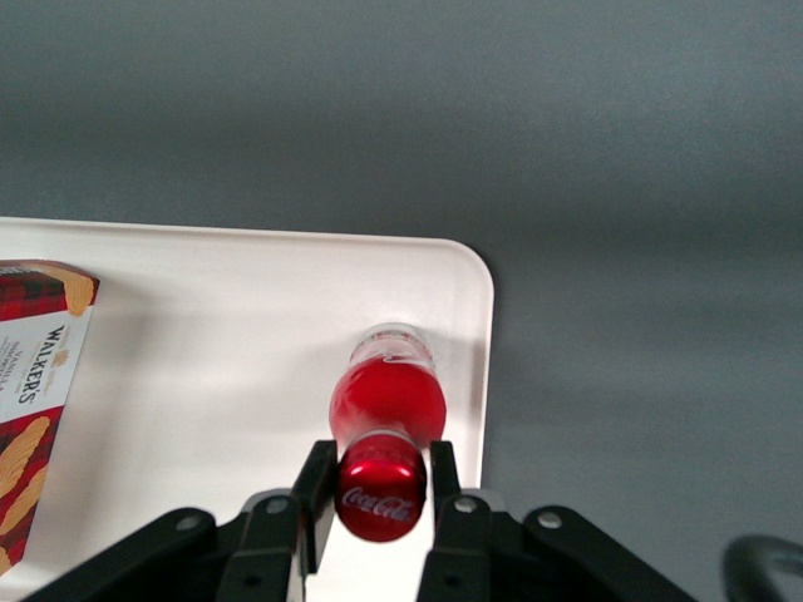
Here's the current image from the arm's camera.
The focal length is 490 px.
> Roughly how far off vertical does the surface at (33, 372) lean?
Approx. 4 degrees
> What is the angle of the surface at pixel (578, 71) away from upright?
Approx. 90 degrees
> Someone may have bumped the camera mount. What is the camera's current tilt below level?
Approx. 85 degrees
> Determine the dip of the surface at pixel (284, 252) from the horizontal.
Approx. 1 degree
